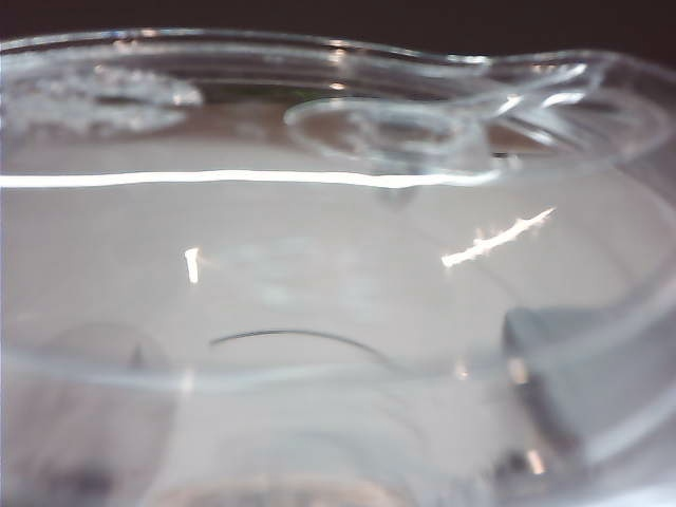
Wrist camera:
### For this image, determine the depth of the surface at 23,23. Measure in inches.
17.7

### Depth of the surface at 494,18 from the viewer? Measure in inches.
20.1

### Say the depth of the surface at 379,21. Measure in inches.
19.5

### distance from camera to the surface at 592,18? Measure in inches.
20.6

